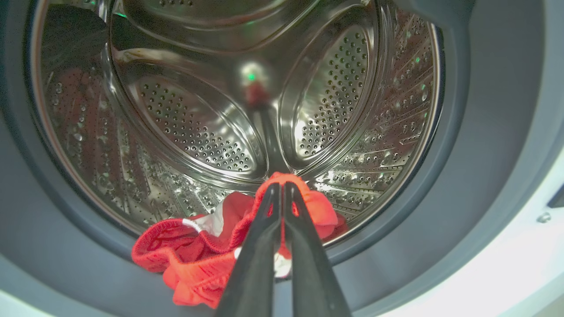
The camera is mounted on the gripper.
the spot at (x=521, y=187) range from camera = 11 centimeters
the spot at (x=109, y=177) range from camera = 23 centimeters
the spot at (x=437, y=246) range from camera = 15 centimeters
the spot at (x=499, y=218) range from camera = 12 centimeters
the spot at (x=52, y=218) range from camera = 15 centimeters
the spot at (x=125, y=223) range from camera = 22 centimeters
